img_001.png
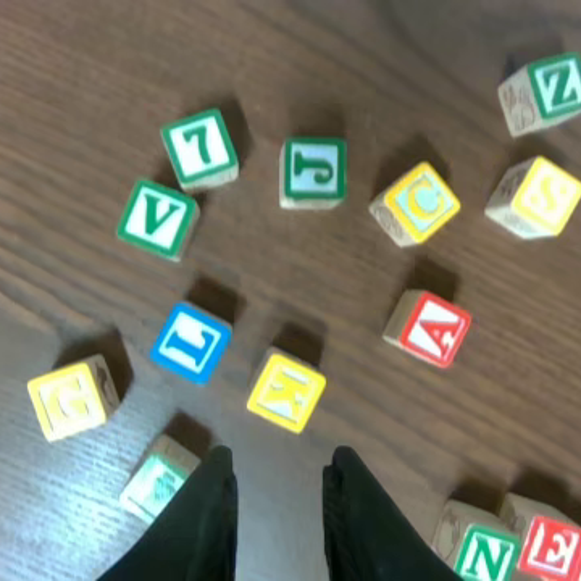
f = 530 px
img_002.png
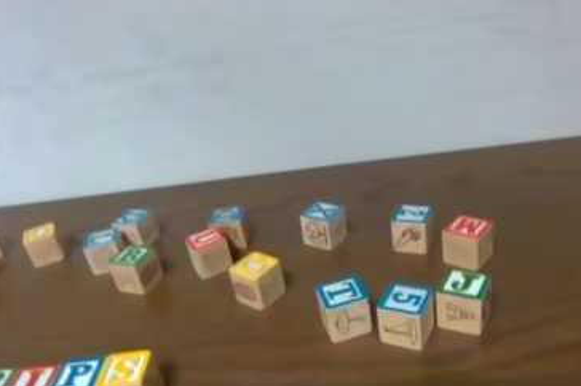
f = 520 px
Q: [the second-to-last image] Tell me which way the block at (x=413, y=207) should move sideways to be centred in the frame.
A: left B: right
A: A
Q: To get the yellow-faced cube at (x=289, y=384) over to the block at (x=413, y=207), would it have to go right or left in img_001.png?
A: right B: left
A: A
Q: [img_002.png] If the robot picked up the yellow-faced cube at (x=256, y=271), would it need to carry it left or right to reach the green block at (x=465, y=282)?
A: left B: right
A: B
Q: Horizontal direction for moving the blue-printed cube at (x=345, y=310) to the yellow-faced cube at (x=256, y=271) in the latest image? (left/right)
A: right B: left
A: B
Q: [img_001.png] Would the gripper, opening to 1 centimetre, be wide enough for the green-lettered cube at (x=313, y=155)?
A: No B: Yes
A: A
